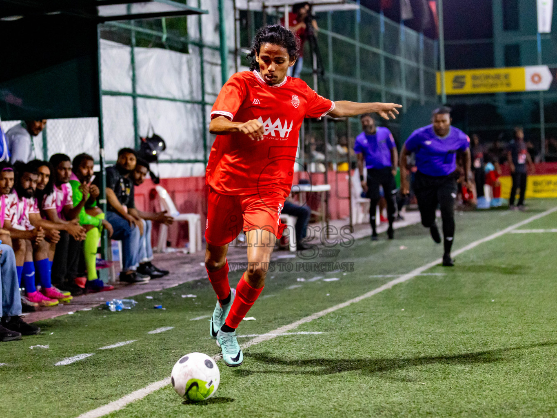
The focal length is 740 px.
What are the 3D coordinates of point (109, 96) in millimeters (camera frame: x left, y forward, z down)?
(2843, 12606, -1890)

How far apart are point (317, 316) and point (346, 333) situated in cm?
86

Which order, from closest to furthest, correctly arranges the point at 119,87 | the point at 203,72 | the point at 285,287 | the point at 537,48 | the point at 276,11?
the point at 285,287
the point at 119,87
the point at 203,72
the point at 276,11
the point at 537,48

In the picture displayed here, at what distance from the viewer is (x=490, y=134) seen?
3794 cm

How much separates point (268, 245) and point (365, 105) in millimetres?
1412

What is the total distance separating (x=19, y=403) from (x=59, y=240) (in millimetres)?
4232

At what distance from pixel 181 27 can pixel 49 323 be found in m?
9.03

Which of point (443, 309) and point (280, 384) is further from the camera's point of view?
point (443, 309)

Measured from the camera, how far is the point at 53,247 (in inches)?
317

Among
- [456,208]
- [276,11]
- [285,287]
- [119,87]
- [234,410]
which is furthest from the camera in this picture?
[456,208]

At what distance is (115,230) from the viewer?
30.7ft

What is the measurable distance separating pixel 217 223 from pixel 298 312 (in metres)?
2.14

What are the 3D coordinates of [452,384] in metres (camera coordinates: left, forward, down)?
(-0.98, 4.18, 0.99)

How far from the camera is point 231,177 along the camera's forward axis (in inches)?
195

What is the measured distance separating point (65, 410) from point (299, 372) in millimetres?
1423

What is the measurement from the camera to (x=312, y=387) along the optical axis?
4236 millimetres

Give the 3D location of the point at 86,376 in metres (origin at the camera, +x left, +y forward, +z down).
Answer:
(1.21, 4.71, 1.05)

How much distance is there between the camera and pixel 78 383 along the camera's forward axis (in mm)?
4514

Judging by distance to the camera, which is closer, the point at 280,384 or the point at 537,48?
the point at 280,384

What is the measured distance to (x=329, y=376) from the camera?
4.48 metres

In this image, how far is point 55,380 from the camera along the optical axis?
15.2 feet

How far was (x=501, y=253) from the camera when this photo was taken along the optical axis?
10.8m

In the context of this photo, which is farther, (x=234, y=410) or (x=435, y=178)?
(x=435, y=178)
